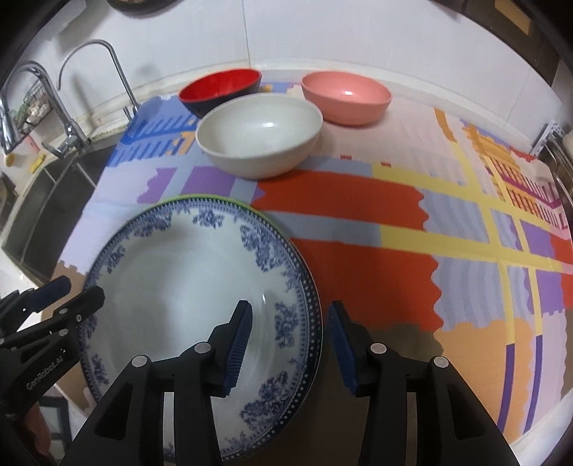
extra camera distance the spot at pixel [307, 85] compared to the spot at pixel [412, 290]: 8.7 cm
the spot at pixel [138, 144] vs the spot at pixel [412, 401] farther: the spot at pixel [138, 144]
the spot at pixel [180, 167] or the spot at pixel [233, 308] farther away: the spot at pixel [180, 167]
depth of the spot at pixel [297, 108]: 21.0 cm
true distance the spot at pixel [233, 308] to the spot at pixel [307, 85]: 29.1 cm
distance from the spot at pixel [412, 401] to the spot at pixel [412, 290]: 9.2 cm
